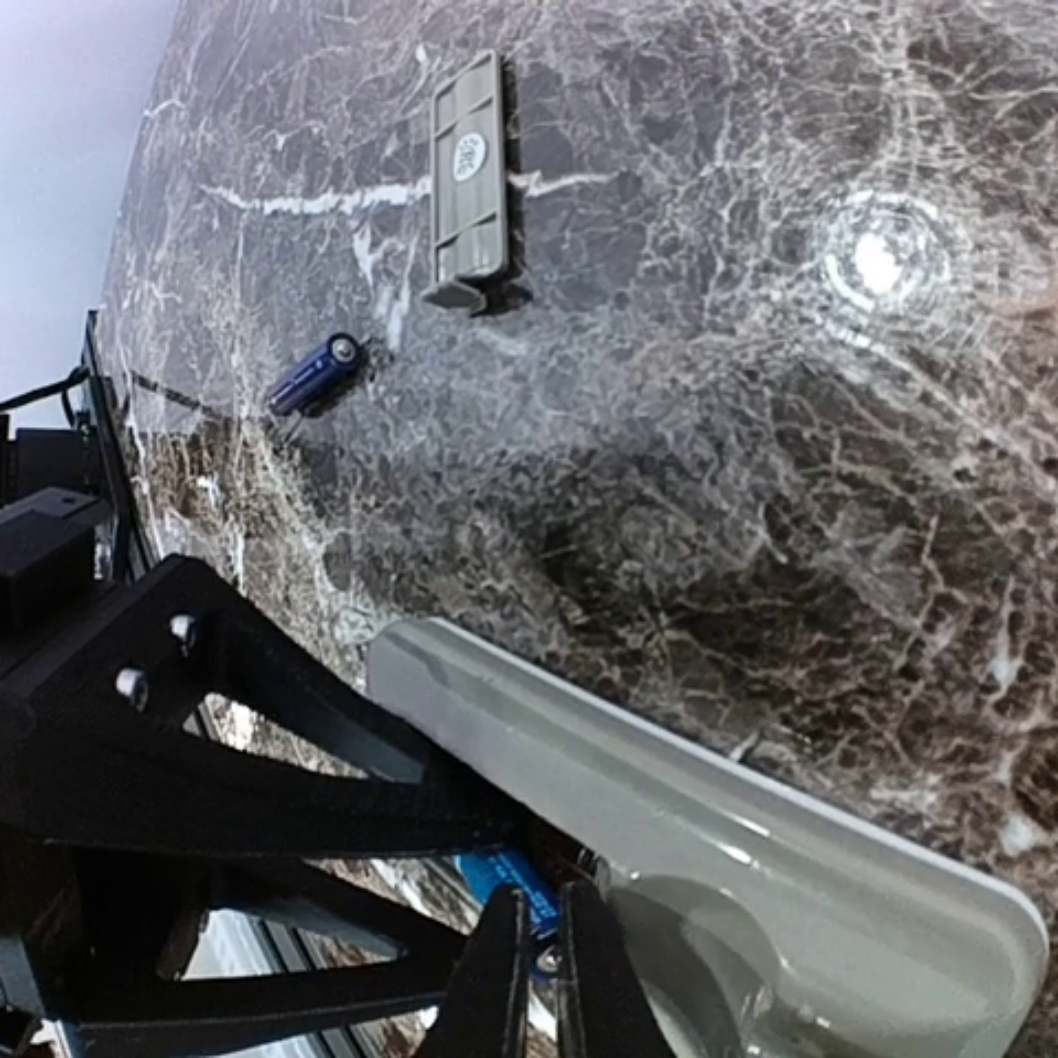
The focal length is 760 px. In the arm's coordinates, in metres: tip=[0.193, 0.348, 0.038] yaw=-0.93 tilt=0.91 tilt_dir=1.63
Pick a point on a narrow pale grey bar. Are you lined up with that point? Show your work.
Narrow pale grey bar: at (466, 179)
Where the gripper would land if lowered vertically: (679, 851)
Error right in the picture ≈ -0.051 m
Error up in the picture ≈ 0.127 m
Picture right, in the arm's axes = (cos(yaw), sin(yaw)) = (cos(-0.93), sin(-0.93)) = (0.598, -0.802)
Picture up, in the arm's axes = (-sin(yaw), cos(yaw)) = (0.802, 0.598)
Move = error right × picture right + error up × picture up = -0.051 × (0.598, -0.802) + 0.127 × (0.802, 0.598) = (0.071, 0.117) m
New position = tip + move = (0.193, 0.348) + (0.071, 0.117) = (0.264, 0.465) m
Length of the move = √(0.071² + 0.117²) = 0.137 m
Lined up (within 0.02 m)? 0.137 ≥ 0.02, so no
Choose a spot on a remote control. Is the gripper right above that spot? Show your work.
Remote control: at (785, 884)
Where the gripper would land if lowered vertically: (679, 851)
Error right in the picture ≈ 0.028 m
Error up in the picture ≈ 0.008 m (as if seen from straight overhead; perspective puts the point's pixel below the landing spot)
Picture right, in the arm's axes = (cos(yaw), sin(yaw)) = (cos(-0.93), sin(-0.93)) = (0.598, -0.802)
Picture up, in the arm's axes = (-sin(yaw), cos(yaw)) = (0.802, 0.598)
Move = error right × picture right + error up × picture up = 0.028 × (0.598, -0.802) + 0.008 × (0.802, 0.598) = (0.023, -0.018) m
New position = tip + move = (0.193, 0.348) + (0.023, -0.018) = (0.216, 0.330) m
Length of the move = √(0.023² + (-0.018)²) = 0.029 m
Lined up (within 0.02 m)? 0.029 ≥ 0.02, so no
